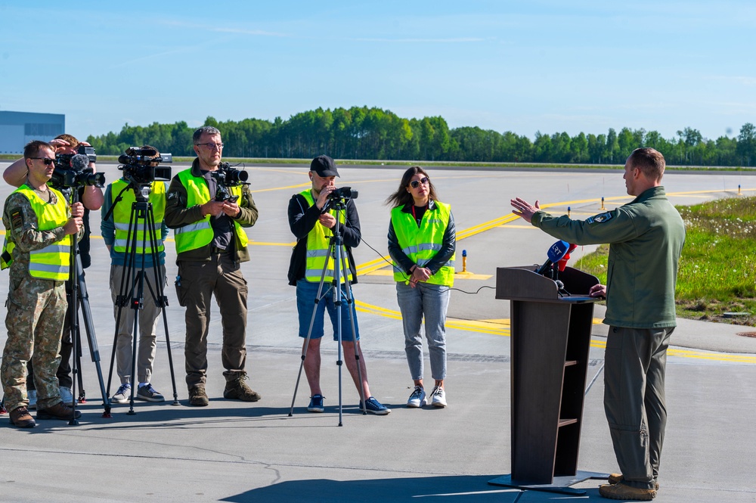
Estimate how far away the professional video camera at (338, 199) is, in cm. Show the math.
Endpoints: (322, 212), (357, 191)
Actual size ≈ 35.5 cm
Size in pixels = √((357 − 322)² + (212 − 191)²) = 41 px
Focal length ≈ 900 px
Depth = focal length × actual size ÷ size in pixels = 900 × 35.5 ÷ 41 = 779.3 cm
